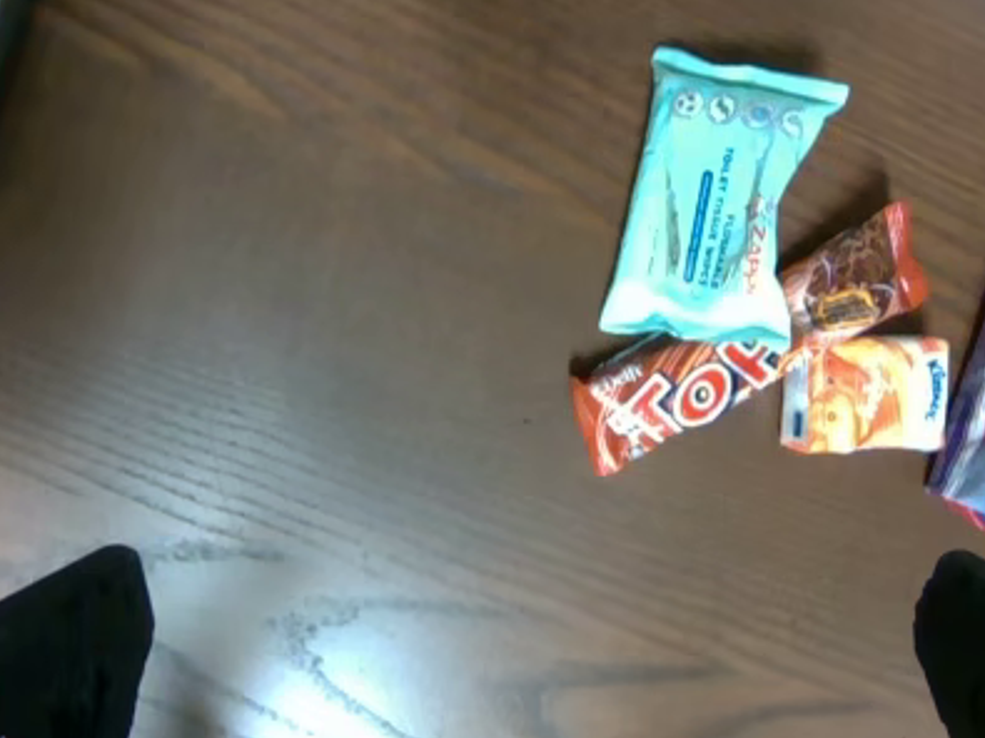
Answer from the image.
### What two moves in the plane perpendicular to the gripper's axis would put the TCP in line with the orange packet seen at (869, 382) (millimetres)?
It's 156 mm to the right and 122 mm down.

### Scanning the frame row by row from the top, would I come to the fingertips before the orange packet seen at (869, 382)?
No.

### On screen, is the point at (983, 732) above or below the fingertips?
The point at (983, 732) appears below the fingertips in the picture.

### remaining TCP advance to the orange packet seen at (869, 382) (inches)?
I'd say 9.8 in.

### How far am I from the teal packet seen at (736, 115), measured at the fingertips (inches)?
It measures 11.4 in.

